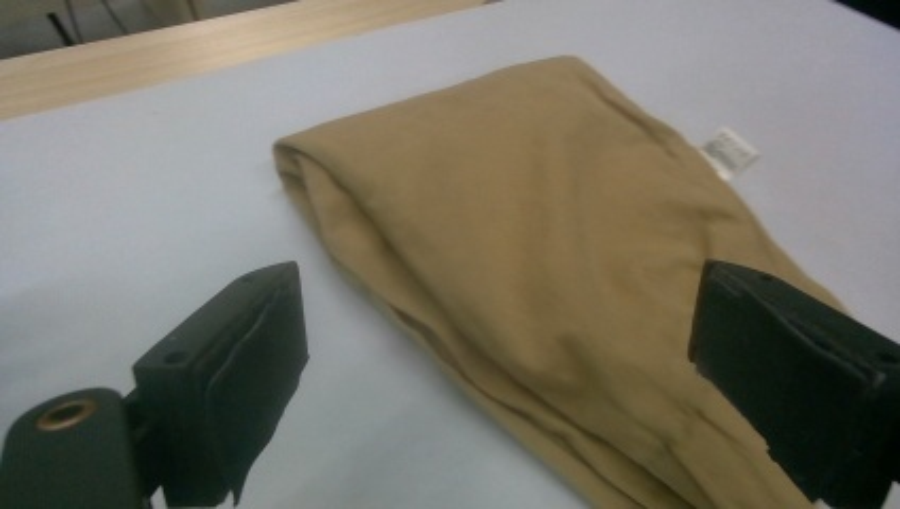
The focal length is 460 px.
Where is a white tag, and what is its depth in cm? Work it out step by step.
Location: (729, 149)
Opposite edges: (715, 134), (742, 168)
Apparent size = √((742 − 715)² + (168 − 134)²) = 43 px
Actual size ≈ 2.2 cm
Depth = focal length × actual size ÷ apparent size = 460 × 2.2 ÷ 43 = 23.5 cm
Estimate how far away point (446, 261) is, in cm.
16.7
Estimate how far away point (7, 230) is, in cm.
18.8
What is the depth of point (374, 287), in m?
0.17
